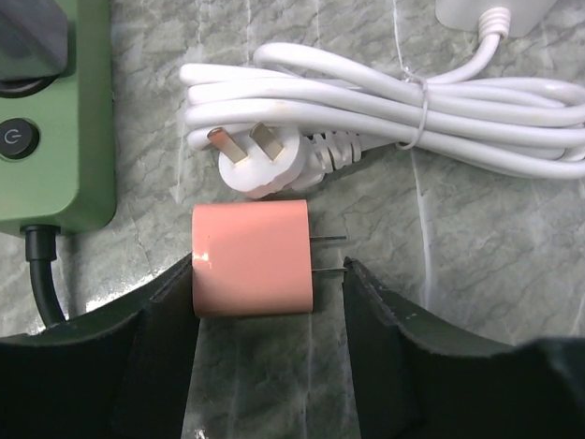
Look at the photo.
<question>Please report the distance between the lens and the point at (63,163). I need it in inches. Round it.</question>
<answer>Its depth is about 5in.</answer>
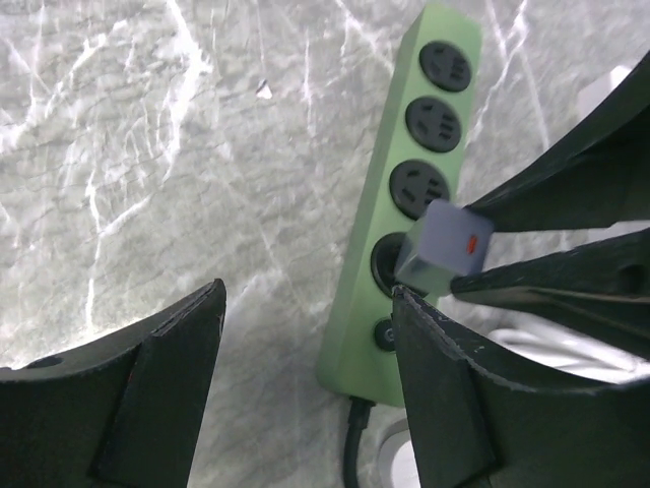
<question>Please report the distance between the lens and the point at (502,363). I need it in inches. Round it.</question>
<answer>Its depth is about 3in.</answer>
